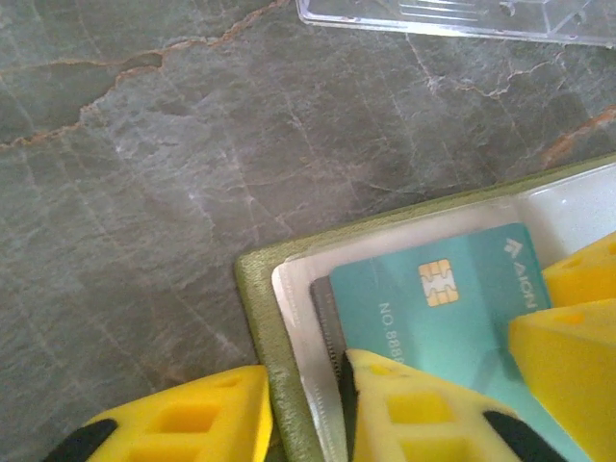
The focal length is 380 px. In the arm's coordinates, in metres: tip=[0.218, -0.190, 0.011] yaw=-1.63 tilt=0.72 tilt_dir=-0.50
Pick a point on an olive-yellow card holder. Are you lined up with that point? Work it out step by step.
Olive-yellow card holder: at (255, 289)
Going straight down, the gripper lands at: (304, 370)
Offset right in the image ~ -0.013 m
Offset up in the image ~ 0.020 m
Image right, in the arm's axes = (cos(yaw), sin(yaw)) = (cos(-1.63), sin(-1.63)) = (-0.059, -0.998)
Image up, in the arm's axes = (-sin(yaw), cos(yaw)) = (0.998, -0.059)
Move = offset right * image right + offset up * image up = -0.013 * (-0.059, -0.998) + 0.020 * (0.998, -0.059) = (0.021, 0.012) m
Target = tip + move = (0.218, -0.190) + (0.021, 0.012) = (0.239, -0.178) m
Length of the move = sqrt(0.021**2 + 0.012**2) = 0.024 m
Lined up (within 0.02 m)? 0.024 >= 0.02, so no
